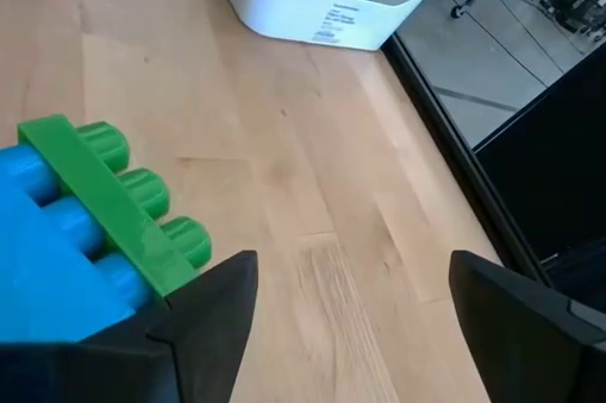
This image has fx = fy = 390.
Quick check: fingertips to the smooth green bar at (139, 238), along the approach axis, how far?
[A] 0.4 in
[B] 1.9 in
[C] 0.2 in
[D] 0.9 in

B

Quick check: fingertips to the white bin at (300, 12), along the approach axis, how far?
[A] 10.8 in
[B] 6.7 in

A

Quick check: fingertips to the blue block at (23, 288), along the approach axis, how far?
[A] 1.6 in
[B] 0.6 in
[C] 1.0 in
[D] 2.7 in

B

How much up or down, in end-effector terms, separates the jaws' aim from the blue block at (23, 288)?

Down: 0.7 in

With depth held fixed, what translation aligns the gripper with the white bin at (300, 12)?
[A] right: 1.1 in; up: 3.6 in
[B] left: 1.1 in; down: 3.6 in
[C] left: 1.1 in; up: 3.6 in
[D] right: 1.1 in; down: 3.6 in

C

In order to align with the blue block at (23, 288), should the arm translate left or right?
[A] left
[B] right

A

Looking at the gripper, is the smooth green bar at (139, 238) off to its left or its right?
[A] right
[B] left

B

